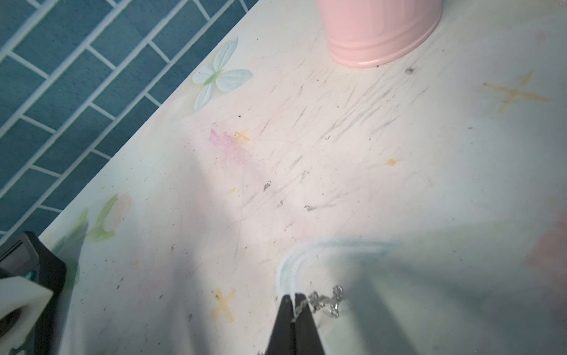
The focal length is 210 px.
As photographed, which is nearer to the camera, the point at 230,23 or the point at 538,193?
the point at 538,193

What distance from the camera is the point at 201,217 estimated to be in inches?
7.58

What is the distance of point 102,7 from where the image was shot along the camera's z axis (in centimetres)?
28.3

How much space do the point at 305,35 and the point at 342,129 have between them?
5.23 inches

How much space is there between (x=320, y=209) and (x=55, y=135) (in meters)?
0.41

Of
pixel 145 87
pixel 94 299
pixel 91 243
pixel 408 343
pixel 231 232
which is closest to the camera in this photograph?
pixel 408 343

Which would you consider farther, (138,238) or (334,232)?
(138,238)

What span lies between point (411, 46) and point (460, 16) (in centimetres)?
4.3

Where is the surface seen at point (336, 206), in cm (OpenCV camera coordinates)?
(3.6, 1.8, 14.2)

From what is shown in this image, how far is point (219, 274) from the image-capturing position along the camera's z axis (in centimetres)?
16.0

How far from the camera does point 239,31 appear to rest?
30.9 cm

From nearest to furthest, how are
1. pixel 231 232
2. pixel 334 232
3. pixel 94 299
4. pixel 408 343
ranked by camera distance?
pixel 408 343
pixel 334 232
pixel 231 232
pixel 94 299

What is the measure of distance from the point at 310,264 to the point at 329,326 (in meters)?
0.03

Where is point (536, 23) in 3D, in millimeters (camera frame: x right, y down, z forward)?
(162, -92, 133)

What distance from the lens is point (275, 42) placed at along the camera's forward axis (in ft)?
0.84

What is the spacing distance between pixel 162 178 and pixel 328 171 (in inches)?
7.54

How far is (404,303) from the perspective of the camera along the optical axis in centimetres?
10.5

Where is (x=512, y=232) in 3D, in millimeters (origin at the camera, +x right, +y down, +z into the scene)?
(110, 25, 98)

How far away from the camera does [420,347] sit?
96 millimetres

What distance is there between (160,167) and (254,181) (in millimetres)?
141

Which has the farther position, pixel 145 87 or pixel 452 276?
pixel 145 87

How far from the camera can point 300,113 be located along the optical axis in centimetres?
19.1

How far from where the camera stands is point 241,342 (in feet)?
0.43
